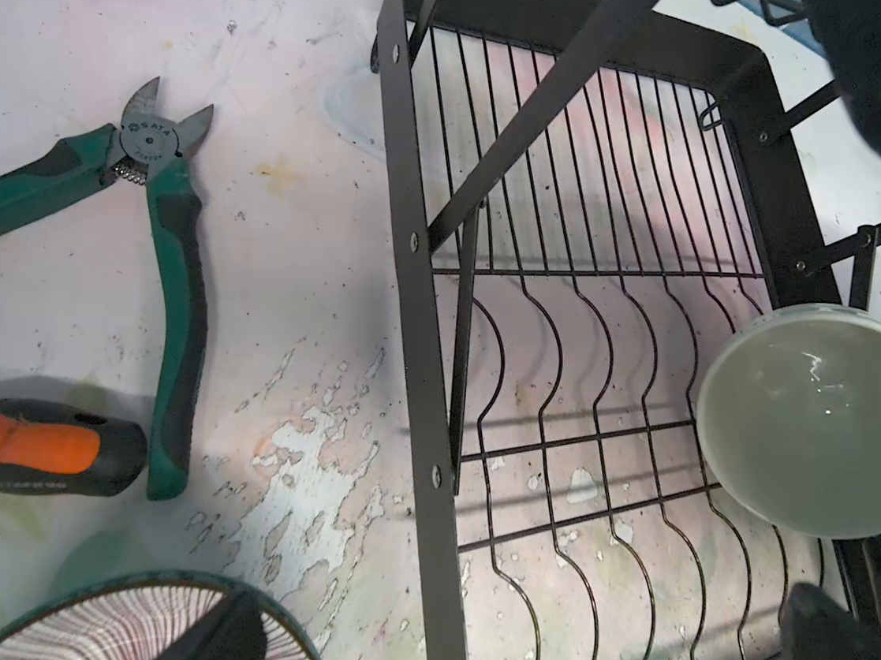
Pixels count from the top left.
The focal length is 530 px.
Once the photo is flipped left to right, which side of the frame holds the dish rack at (602, 214), left or right?
1) right
2) left
2
Is a small leftward camera yaw a good way to centre the screwdriver at (13, 445)?
1) yes
2) no
1
